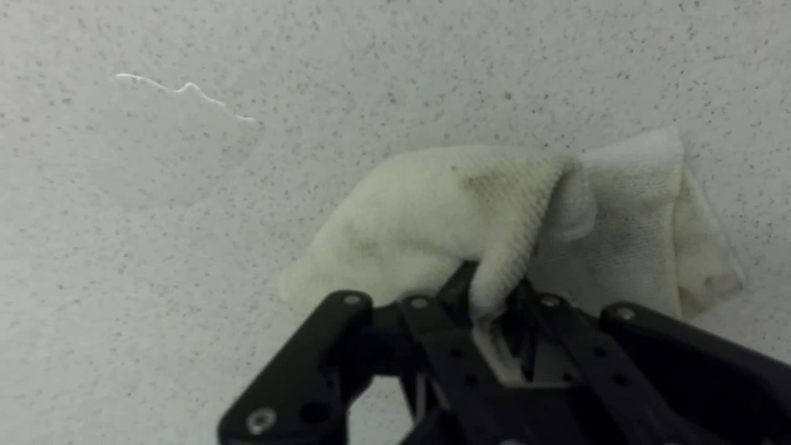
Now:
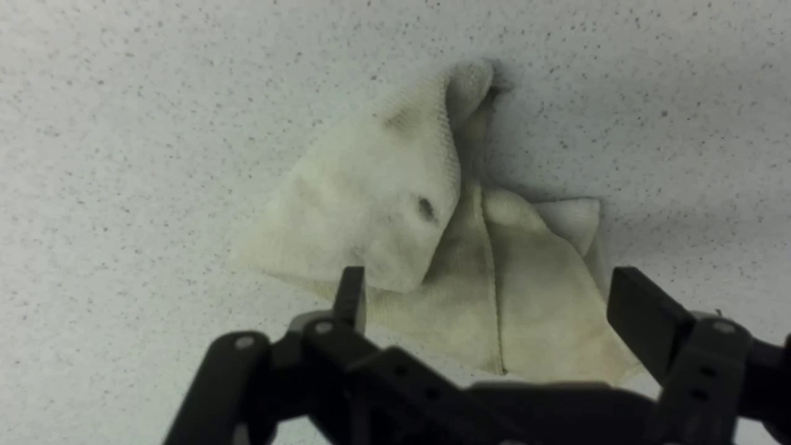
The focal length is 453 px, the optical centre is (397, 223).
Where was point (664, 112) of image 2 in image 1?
[511, 94]
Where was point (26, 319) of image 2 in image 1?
out of view
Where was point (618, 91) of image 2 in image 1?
[464, 51]
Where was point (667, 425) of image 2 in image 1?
on the gripper
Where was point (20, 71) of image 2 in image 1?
out of view
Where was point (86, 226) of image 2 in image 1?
out of view
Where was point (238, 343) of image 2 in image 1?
on the gripper
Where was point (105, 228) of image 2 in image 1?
out of view
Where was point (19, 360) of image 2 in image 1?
out of view
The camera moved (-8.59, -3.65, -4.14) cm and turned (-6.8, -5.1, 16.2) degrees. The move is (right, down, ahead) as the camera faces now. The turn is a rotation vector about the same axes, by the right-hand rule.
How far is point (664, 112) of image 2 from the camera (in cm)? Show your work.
Match in image 1: (511, 94)
Lens distortion: small
Without the rotation = (511, 94) rotated by (6.8, 5.1, -16.2) degrees = (509, -5)
Parallax in x = 509 - 664 = -155 px
Pixels from centre = 509 - 397 = 112 px
Depth = (focal length · move right - pixels from centre · move ahead) / parallax = (453 · (-8.59) - 112 · (-4.14)) / (-155) = (-3891.27 - (-463.68)) / (-155) = -3427.59 / (-155) = 22.1 cm
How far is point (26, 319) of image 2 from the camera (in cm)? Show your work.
Match in image 1: out of view, so can't triangulate
Estimated depth ≈ 26.5 cm
